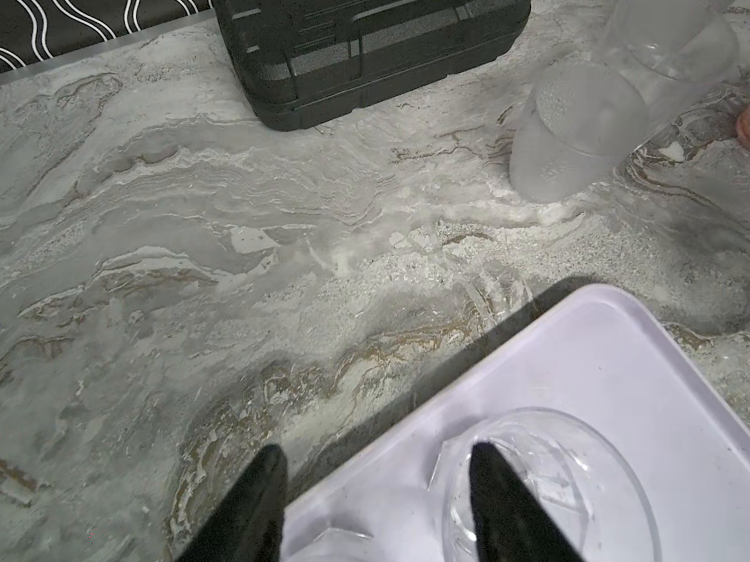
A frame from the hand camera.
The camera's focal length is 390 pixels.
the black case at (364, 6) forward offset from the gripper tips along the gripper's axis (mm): 268
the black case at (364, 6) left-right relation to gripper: left
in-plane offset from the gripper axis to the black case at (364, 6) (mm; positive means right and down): (-12, -103)
